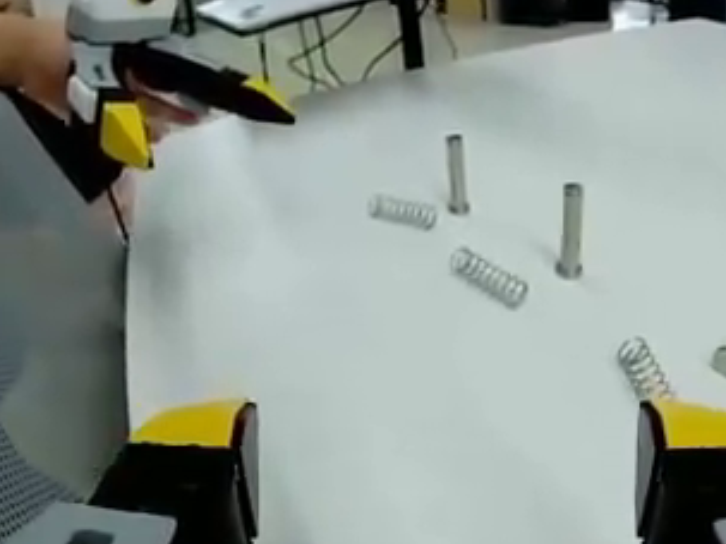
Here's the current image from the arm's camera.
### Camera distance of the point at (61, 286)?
30 centimeters.

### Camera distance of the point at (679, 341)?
23 centimeters.

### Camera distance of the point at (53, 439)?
23 centimeters.

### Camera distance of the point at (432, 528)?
18 centimeters.

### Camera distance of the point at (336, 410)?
24 centimeters.

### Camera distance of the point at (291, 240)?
37 centimeters.

